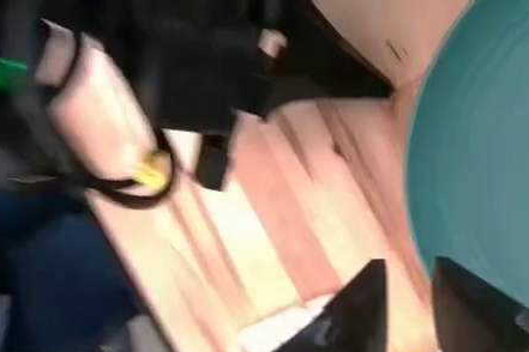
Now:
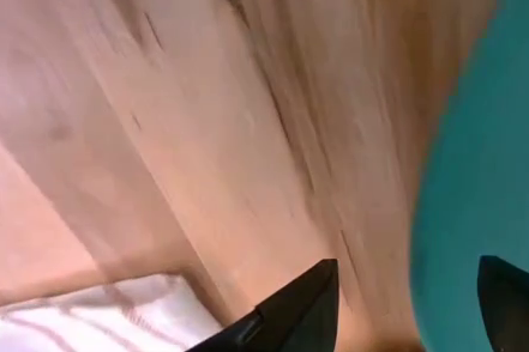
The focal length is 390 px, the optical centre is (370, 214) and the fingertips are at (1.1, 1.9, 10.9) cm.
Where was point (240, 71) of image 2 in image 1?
[349, 184]
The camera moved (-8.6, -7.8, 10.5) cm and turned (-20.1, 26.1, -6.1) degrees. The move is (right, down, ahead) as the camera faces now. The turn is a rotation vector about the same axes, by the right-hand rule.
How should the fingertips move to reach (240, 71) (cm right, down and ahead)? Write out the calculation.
Same point in image 1: (349, 184)
Lens distortion: small
Without the rotation = (349, 184) rotated by (20.1, -26.1, 6.1) degrees = (150, 3)
Shift in x = 150 − 240 = -90 px
Pixels from centre = 150 − 370 = -220 px
Depth = (focal length × move right − pixels from centre × move ahead) ÷ shift = (390 × (-8.6) − (-220) × 10.5) ÷ (-90) = (-3354 − (-2310)) ÷ (-90) = -1044 ÷ (-90) = 11.6 cm
Right of the camera = (x − centre x) × depth ÷ focal length = (240 − 370) × 11.6 ÷ 390 = -3.9 cm
Down from the camera = (y − centre y) × depth ÷ focal length = (71 − 214) × 11.6 ÷ 390 = -4.3 cm
From the fingertips = (right, down, depth) − fingertips = (-3.9, -4.3, 11.6) − (1.1, 1.9, 10.9) = (-5.0, -6.2, 0.7) cm
Would closing now pinch that exact spot? no
